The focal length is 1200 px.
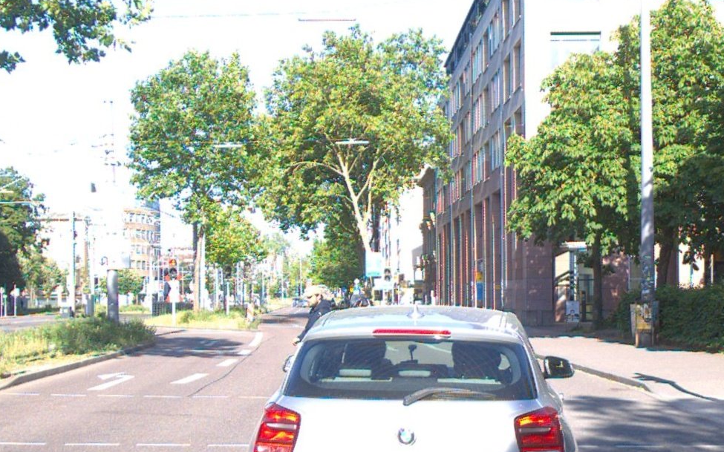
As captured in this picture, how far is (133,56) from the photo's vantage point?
19.3 meters

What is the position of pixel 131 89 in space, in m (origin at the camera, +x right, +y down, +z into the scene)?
(-11.49, -6.48, 61.52)

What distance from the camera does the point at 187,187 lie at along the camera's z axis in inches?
2458

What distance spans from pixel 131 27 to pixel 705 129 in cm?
2234

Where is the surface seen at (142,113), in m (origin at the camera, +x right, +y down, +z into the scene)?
(-10.96, -5.35, 61.69)

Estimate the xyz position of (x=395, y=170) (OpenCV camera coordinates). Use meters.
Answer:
(2.22, -3.43, 78.64)

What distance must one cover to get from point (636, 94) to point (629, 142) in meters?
1.55

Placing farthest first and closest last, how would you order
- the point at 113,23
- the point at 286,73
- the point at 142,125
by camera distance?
the point at 286,73
the point at 142,125
the point at 113,23

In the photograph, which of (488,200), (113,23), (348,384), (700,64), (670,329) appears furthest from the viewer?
(488,200)

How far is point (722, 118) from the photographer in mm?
30340

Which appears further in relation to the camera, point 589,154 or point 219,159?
point 219,159

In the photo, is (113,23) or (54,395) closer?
(54,395)

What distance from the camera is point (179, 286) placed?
57578 mm

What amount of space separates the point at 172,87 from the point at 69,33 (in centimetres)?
4266

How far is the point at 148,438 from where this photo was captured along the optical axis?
12.8 meters

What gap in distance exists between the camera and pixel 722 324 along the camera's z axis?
2960 centimetres

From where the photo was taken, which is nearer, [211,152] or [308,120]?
[211,152]

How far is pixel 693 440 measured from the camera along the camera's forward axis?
1265cm

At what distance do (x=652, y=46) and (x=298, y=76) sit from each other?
44603mm

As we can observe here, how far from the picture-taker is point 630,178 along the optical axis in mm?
36275

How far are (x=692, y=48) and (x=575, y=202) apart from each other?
574 centimetres

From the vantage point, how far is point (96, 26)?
1973cm

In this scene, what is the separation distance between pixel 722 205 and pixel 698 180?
4.16 feet
